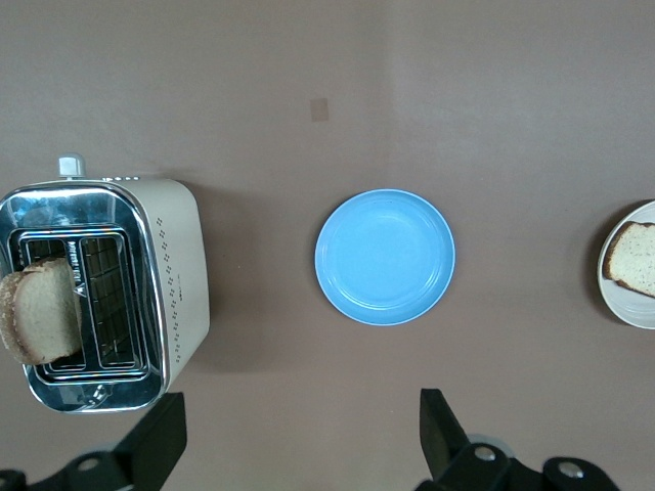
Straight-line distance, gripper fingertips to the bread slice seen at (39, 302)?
34.5 cm.
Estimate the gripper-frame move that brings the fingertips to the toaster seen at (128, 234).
18.9 cm to the left, 5.7 cm up and 22.9 cm forward.
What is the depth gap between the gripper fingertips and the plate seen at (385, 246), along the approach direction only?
41.5 cm.
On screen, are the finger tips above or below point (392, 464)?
Above.
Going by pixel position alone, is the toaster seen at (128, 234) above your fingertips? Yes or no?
Yes.
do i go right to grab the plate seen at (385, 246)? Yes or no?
Yes.
